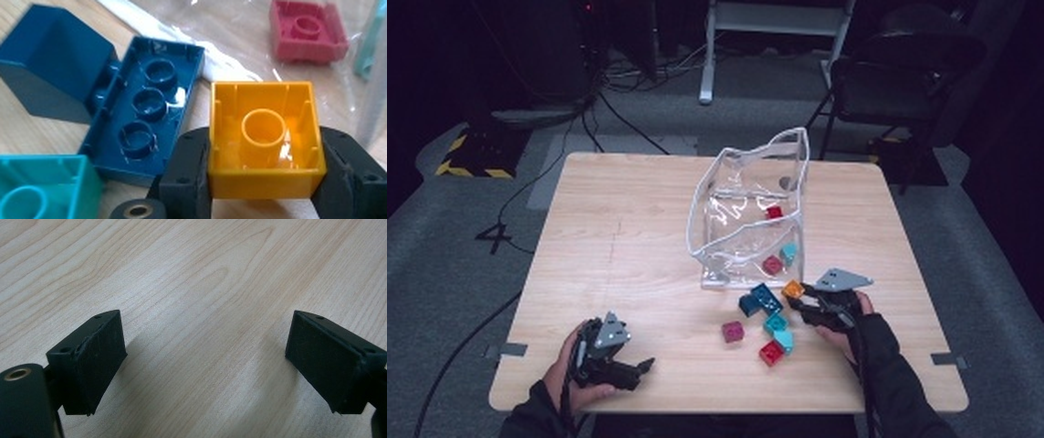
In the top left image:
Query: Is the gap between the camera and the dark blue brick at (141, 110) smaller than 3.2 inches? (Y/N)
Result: N
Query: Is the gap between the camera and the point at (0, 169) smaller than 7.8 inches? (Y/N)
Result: Y
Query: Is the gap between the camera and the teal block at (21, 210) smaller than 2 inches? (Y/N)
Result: N
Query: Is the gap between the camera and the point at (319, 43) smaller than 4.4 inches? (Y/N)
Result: N
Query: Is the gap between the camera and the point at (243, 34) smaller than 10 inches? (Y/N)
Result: Y
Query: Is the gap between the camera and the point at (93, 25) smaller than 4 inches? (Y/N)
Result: N
